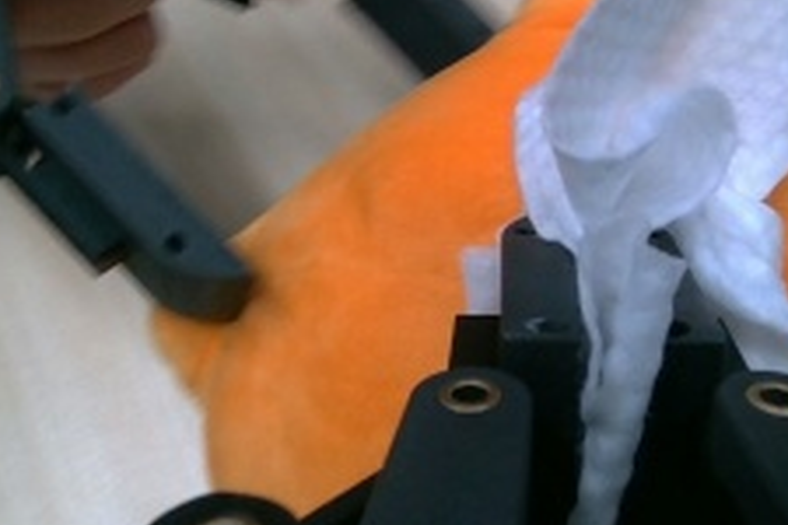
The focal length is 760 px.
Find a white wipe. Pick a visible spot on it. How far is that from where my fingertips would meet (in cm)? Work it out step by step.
Where the fingertips would meet: pixel (563, 275), depth: about 11.2 cm
White wipe: pixel (660, 124), depth: about 9.4 cm
Forward = object depth - fingertip depth = 9.4 - 11.2 = -1.8 cm
Right of the fingertips: about 1.1 cm
Down from the fingertips: about -2.0 cm
Straight-line distance = sqrt(forward^2 + right^2 + down^2) = sqrt((-1.8)^2 + 1.1^2 + (-2.0)^2) = 2.9 cm
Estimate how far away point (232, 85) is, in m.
0.263
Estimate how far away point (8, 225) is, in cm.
22.7
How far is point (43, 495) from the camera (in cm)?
17.9
